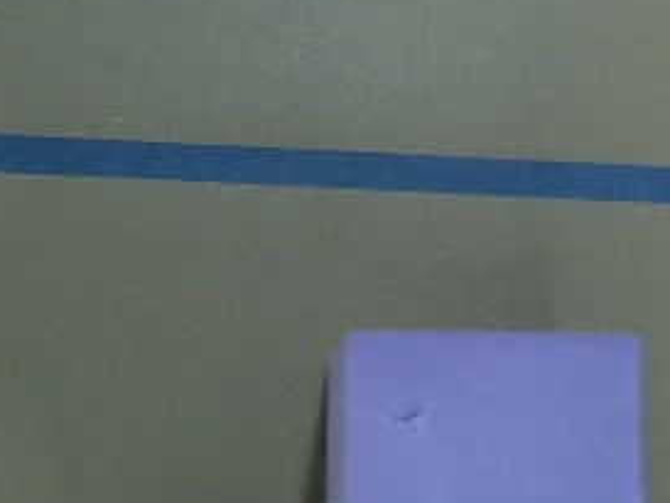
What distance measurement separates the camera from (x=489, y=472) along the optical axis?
22.6 centimetres

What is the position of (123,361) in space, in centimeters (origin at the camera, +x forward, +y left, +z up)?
(28.5, 5.4, -2.8)

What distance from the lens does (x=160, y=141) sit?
0.970ft

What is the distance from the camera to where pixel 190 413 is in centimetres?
28.4

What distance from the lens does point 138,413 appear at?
11.12 inches

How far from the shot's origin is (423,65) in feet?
1.002

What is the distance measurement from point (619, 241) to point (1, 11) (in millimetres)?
174

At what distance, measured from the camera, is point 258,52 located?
0.992 ft

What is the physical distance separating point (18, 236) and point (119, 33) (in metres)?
0.060

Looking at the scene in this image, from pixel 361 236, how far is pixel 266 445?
2.33 inches

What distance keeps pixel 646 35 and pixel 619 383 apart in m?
0.120

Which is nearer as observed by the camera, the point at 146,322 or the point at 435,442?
the point at 435,442

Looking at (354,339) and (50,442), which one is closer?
(354,339)

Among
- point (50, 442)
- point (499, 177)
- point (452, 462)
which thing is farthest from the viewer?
point (499, 177)

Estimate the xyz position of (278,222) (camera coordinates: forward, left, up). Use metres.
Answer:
(0.294, 0.015, 0.008)

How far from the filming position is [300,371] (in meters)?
0.288

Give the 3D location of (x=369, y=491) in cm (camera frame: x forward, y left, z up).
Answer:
(22.4, -0.7, -4.8)

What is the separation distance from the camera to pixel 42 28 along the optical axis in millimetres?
299

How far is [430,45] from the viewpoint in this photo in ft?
1.006

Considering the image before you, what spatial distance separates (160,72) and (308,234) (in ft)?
0.190

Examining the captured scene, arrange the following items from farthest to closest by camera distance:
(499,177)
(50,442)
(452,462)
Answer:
(499,177) → (50,442) → (452,462)

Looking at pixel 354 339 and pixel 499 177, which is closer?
pixel 354 339
